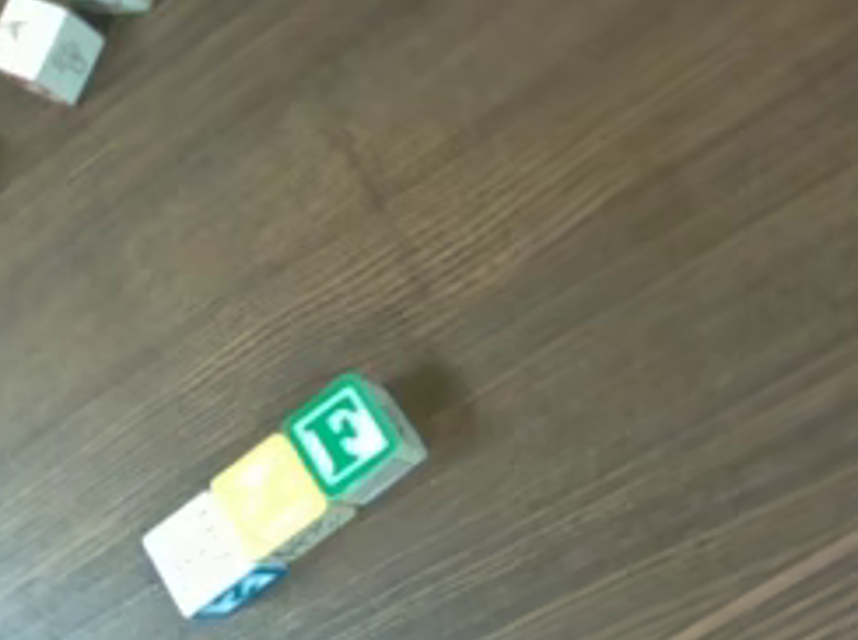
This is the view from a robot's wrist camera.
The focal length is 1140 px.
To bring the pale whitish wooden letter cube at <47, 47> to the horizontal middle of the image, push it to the right.
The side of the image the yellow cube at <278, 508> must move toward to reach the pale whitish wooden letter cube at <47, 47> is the left.
